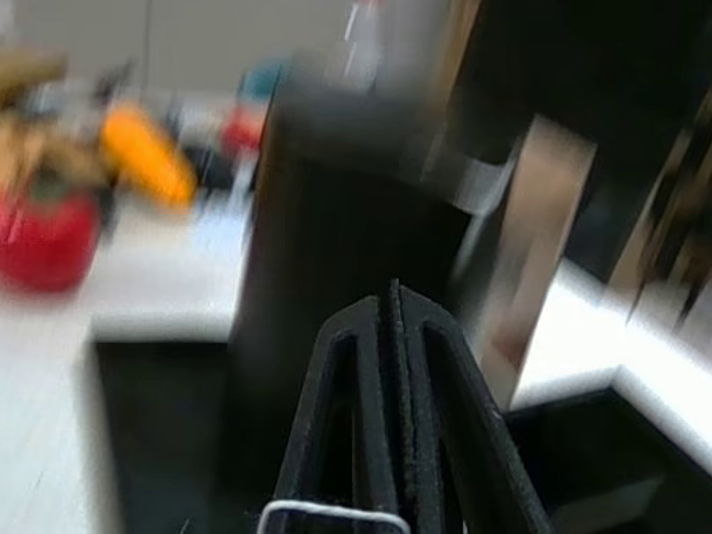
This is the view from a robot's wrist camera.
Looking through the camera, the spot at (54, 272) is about 56.9 cm away.
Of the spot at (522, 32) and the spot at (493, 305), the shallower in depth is the spot at (493, 305).
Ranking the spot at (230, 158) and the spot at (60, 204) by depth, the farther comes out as the spot at (230, 158).
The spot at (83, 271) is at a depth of 58.8 cm.
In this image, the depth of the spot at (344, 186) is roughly 36.7 cm.
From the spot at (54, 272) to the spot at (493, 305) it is 29.2 cm.
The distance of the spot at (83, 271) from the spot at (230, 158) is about 32.1 cm.
